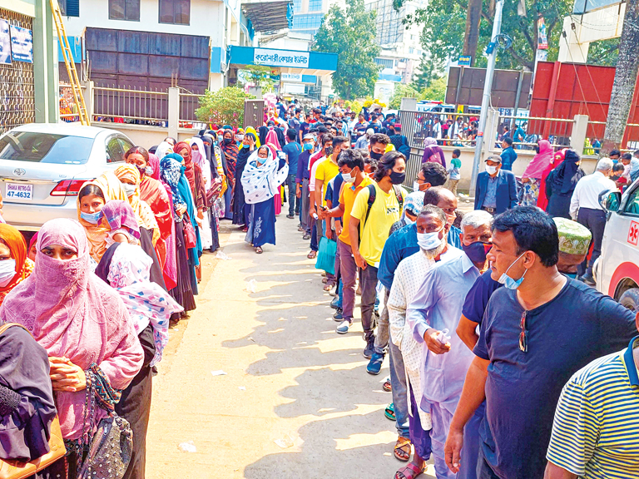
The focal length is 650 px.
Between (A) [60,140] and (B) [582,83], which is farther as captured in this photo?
(B) [582,83]

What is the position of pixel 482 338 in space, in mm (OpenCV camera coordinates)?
(684, 412, 2737)

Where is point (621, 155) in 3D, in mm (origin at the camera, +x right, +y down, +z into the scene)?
(6325, -1766, 13741)

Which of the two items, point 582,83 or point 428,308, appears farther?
point 582,83

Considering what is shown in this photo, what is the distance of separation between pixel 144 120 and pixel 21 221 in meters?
12.9

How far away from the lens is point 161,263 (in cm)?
607

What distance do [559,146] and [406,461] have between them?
14265 millimetres

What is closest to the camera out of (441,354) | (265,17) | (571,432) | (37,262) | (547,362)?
(571,432)

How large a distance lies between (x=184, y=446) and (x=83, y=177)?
13.8 ft

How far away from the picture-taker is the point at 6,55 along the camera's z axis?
41.4 feet

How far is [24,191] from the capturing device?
24.4ft

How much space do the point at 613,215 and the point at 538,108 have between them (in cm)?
1248

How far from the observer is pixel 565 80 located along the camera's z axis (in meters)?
17.9

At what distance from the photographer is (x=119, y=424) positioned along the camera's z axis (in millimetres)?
3009

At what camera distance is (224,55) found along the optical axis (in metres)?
28.2

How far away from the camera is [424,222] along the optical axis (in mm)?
3932

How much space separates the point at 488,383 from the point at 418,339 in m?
1.14

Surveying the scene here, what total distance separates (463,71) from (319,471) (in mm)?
17013

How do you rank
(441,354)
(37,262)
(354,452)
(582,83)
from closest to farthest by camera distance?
1. (37,262)
2. (441,354)
3. (354,452)
4. (582,83)

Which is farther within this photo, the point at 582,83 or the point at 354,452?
the point at 582,83

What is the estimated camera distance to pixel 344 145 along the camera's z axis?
901 centimetres

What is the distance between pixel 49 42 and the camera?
1446 centimetres

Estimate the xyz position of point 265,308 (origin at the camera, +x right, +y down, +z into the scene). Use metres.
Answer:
(-0.63, 0.81, 7.59)
